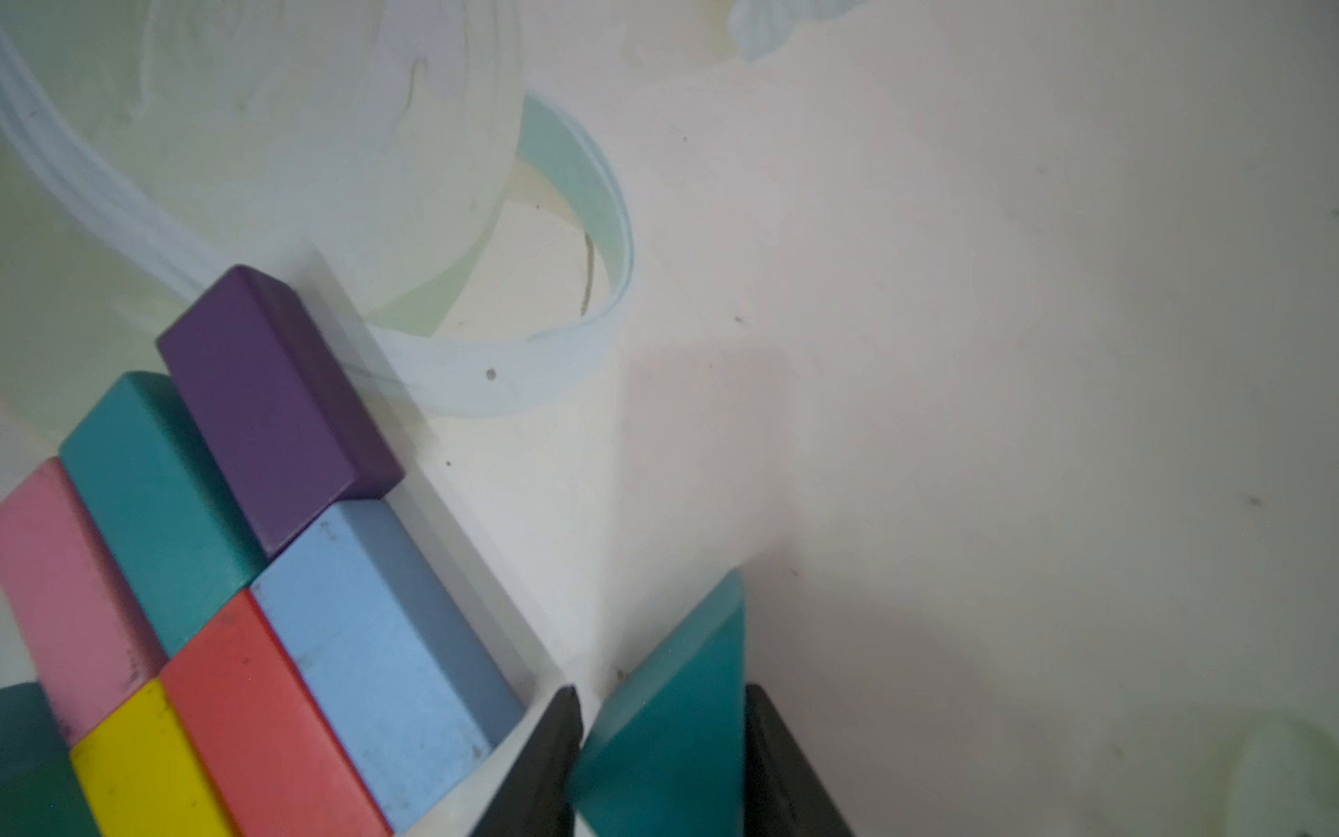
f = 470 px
What's the depth to the teal triangle at (x=657, y=774)?

approx. 7.7 cm

What length does the purple brick have?

approx. 5.8 cm

From the camera, how far is the purple brick?

approx. 10.5 cm

Can you measure the teal triangle at (x=657, y=774) to the purple brick at (x=300, y=448)?

approx. 9.8 cm

